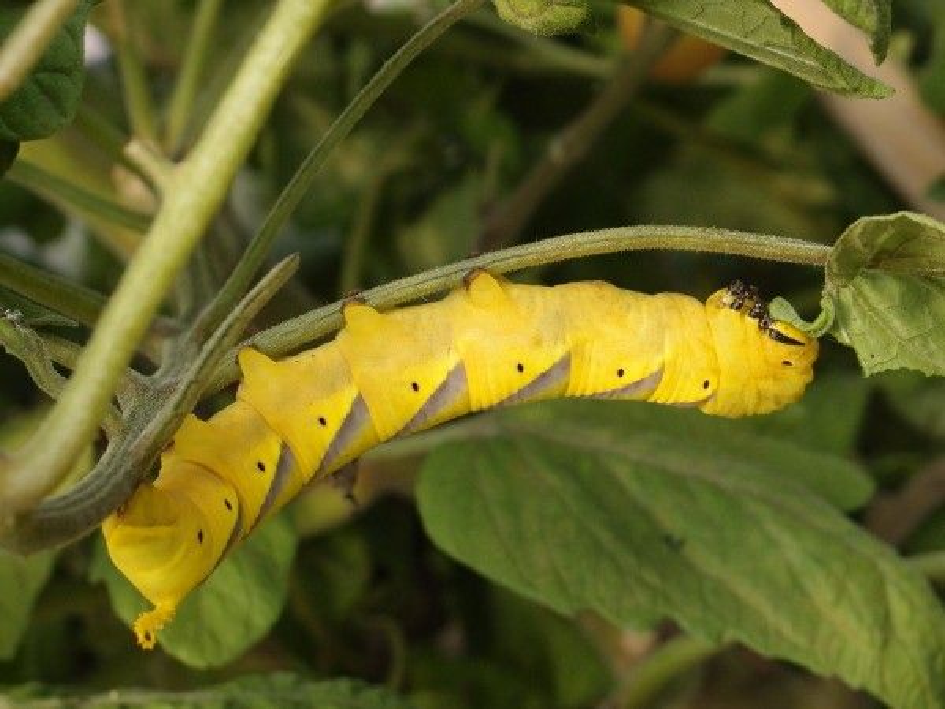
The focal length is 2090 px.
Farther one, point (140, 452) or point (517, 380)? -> point (517, 380)
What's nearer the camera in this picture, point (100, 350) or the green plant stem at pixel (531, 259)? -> point (100, 350)
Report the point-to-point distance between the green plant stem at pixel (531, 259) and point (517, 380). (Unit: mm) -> roughly 46 mm
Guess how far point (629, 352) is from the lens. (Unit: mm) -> roughly 336 mm
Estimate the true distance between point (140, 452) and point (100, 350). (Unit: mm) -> roughly 32 mm
